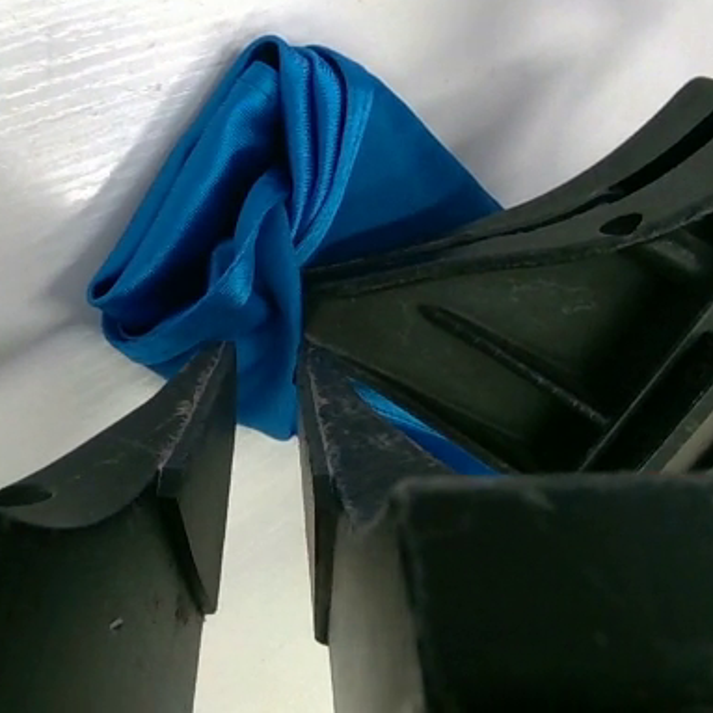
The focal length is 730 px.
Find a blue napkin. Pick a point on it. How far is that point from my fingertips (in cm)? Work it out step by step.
Where the fingertips would meet: pixel (265, 356), depth ≈ 14.9 cm
Blue napkin: pixel (302, 164), depth ≈ 15.8 cm
Forward = object depth - fingertip depth = 15.8 - 14.9 = 0.9 cm
Right of the fingertips ≈ 0.8 cm
Down from the fingertips ≈ -4.0 cm
Distance = √(forward² + right² + down²) = √(0.9² + 0.8² + (-4.0)²) = 4.2 cm
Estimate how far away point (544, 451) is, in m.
0.174
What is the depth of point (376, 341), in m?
0.170
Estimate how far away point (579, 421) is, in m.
0.168
